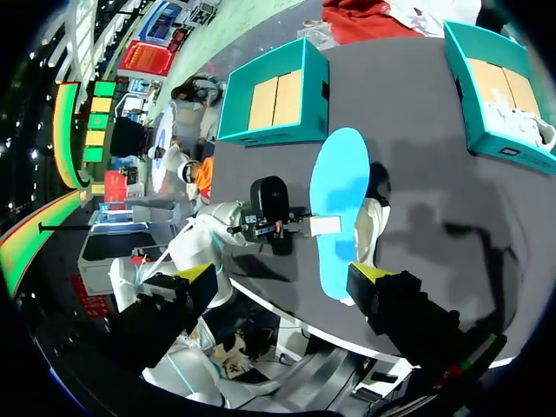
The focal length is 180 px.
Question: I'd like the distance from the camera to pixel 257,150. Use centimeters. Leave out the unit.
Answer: 68.8

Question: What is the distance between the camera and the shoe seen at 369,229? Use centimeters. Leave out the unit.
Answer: 34.2

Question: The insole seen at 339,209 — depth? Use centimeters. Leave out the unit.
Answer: 24.1

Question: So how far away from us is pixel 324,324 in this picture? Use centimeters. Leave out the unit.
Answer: 50.3

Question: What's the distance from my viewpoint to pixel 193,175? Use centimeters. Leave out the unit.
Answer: 139.2

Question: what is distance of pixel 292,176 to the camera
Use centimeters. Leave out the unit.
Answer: 58.5

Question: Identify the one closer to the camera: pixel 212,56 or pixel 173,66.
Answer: pixel 212,56

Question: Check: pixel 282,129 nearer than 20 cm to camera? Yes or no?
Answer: No.

